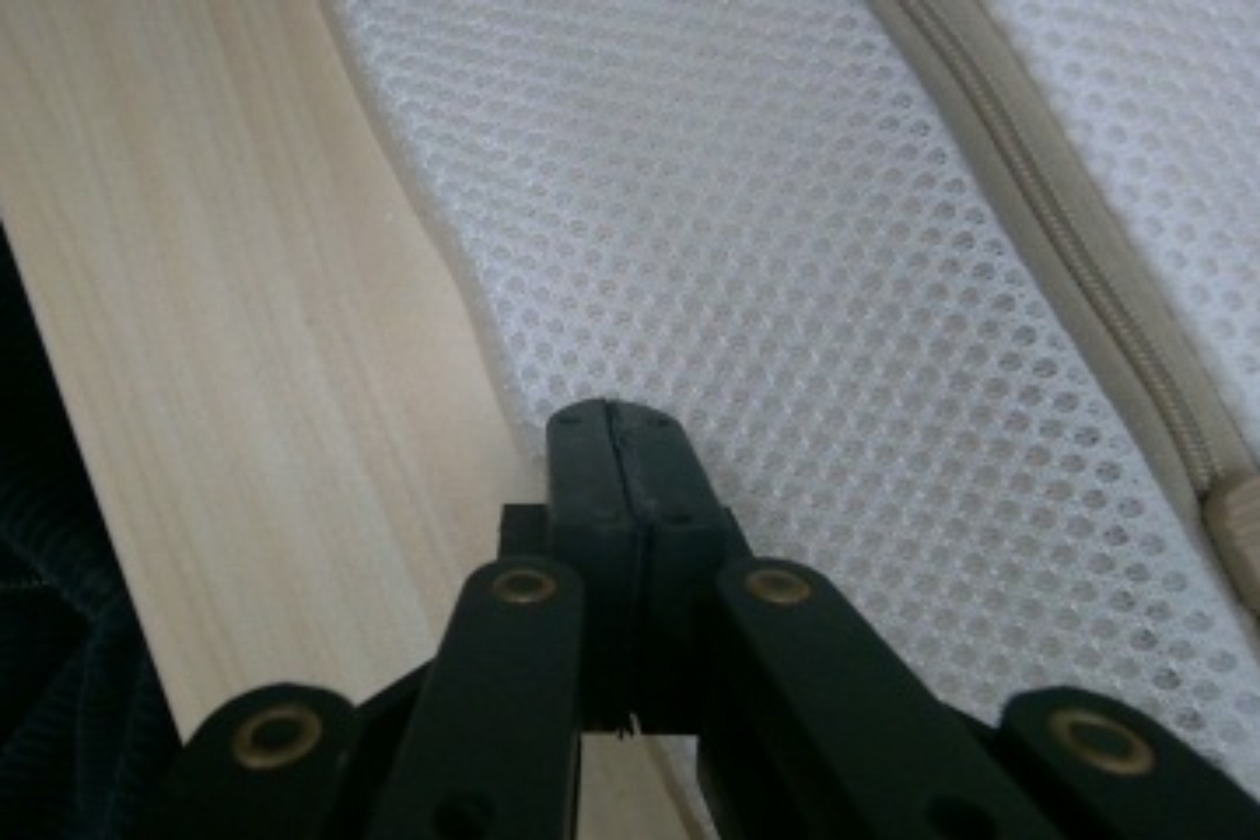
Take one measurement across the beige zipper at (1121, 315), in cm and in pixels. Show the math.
Real span ≈ 1.4 cm
Endpoints: (1078, 342), (1161, 291)
Span in pixels = √((1161 - 1078)² + (342 - 291)²) = 97 px
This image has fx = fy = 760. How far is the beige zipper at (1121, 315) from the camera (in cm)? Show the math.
Depth = focal length × real span / span in pixels = 760 × 1.4 / 97 = 11.0 cm
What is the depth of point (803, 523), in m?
0.103
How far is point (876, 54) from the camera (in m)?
0.117
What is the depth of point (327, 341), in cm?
12.5
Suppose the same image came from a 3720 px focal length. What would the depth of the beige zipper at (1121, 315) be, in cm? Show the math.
Depth = focal length × real span / span in pixels = 3720 × 1.4 / 97 = 53.7 cm
